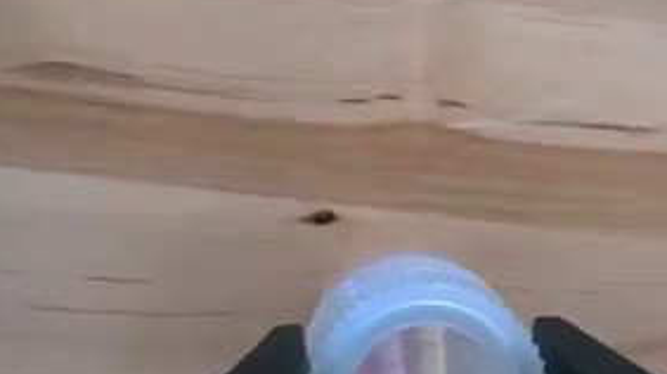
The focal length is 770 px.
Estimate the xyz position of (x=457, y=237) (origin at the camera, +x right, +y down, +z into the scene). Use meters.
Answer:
(0.026, 0.011, 0.157)

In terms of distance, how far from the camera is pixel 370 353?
0.092 metres

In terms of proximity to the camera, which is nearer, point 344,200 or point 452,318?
point 452,318

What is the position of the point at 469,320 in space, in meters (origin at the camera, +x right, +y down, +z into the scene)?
(0.016, 0.016, 0.091)

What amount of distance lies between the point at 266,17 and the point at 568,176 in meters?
0.070

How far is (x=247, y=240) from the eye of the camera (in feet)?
0.520

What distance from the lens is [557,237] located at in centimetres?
15.6

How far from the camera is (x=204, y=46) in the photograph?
0.160m

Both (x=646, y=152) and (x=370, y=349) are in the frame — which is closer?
(x=370, y=349)

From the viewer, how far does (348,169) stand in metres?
0.158

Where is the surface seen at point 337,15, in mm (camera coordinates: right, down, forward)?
(1, -35, 159)

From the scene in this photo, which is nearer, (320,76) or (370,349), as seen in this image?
(370,349)

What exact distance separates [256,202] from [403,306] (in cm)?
7.2

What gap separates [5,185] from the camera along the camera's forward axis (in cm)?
16.1

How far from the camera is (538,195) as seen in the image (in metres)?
0.157

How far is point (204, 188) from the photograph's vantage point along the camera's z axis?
159 millimetres

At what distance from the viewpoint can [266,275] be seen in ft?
0.519

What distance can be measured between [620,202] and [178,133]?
92 mm

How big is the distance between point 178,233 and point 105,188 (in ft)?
0.059

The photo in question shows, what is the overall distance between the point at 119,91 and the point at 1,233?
3.9cm

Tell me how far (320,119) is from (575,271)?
0.201ft
